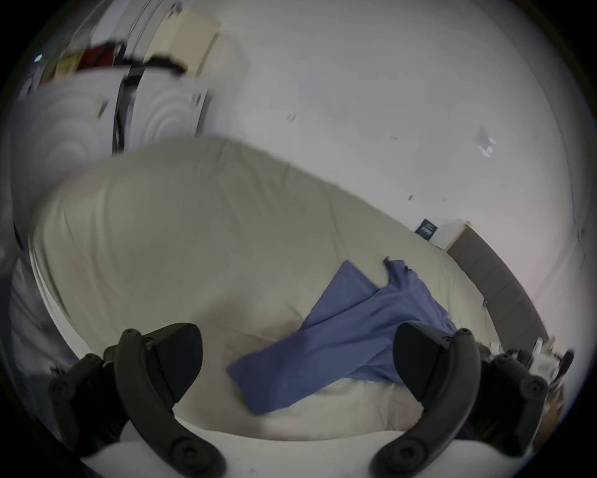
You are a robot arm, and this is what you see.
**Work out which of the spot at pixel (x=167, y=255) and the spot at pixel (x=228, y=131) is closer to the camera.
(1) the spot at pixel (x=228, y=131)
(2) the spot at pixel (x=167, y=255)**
(2) the spot at pixel (x=167, y=255)

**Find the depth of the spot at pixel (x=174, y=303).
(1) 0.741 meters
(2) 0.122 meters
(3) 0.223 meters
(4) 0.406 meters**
(3) 0.223 meters

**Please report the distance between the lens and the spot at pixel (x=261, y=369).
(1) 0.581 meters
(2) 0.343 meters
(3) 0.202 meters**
(3) 0.202 meters

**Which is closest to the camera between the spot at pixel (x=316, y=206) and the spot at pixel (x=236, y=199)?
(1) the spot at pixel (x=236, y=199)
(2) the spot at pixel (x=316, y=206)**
(1) the spot at pixel (x=236, y=199)

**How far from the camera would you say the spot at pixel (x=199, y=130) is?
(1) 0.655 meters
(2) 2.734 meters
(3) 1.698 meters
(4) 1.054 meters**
(4) 1.054 meters

